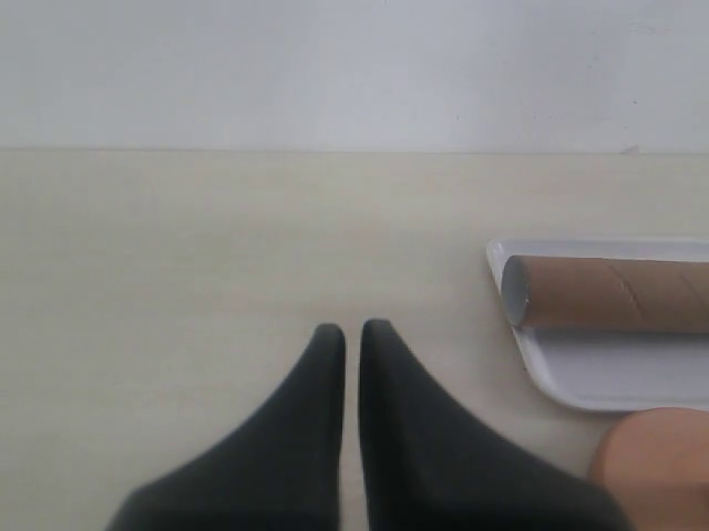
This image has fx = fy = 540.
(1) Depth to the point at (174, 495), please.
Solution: 2.2 in.
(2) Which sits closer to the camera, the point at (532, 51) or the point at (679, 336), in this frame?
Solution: The point at (679, 336).
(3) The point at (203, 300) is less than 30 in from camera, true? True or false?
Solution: True.
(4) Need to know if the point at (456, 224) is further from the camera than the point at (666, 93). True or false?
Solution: False.
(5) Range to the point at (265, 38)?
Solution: 23.9 in.
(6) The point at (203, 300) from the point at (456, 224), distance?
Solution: 10.0 in.
